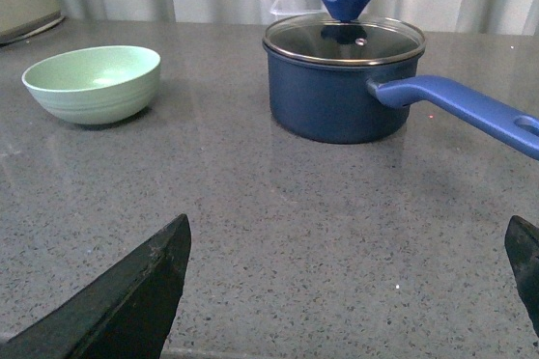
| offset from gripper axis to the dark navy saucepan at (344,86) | Right by 0.023 metres / down by 0.065 metres. |
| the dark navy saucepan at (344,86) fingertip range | 0.266 metres. |
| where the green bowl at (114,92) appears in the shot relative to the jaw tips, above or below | Above. |
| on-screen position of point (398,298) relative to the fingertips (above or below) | Below. |
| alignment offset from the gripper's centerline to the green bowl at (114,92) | Left by 0.202 metres / down by 0.079 metres. |
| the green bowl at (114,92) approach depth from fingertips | 0.276 metres. |
